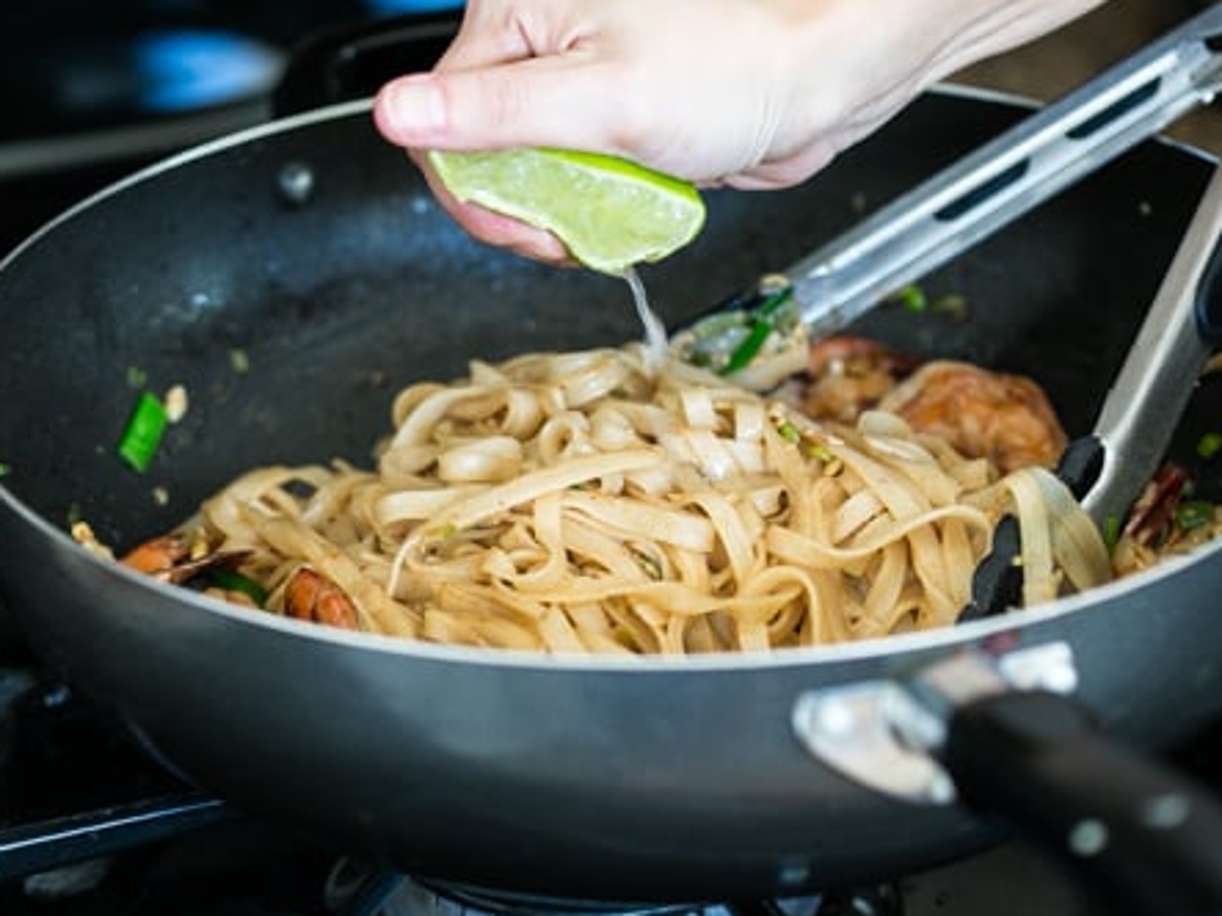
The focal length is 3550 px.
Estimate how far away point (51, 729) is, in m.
0.848
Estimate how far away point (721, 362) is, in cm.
89.7
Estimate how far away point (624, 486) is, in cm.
84.2
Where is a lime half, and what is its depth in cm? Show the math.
Position in the image: (580, 200)
Opposite edges: (431, 164), (699, 230)
Size in pixels = √((699 − 431)² + (230 − 164)²) = 276 px
True size ≈ 6.0 cm
Depth = focal length × true size ÷ size in pixels = 3550 × 6.0 ÷ 276 = 77.2 cm
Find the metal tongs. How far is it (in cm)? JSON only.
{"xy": [1077, 142], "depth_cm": 86.3}
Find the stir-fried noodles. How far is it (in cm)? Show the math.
Position in the image: (635, 520)
Opposite edges: (197, 520), (1099, 536)
Size in pixels = √((1099 − 197)² + (536 − 520)²) = 902 px
True size ≈ 21.3 cm
Depth = focal length × true size ÷ size in pixels = 3550 × 21.3 ÷ 902 = 83.8 cm
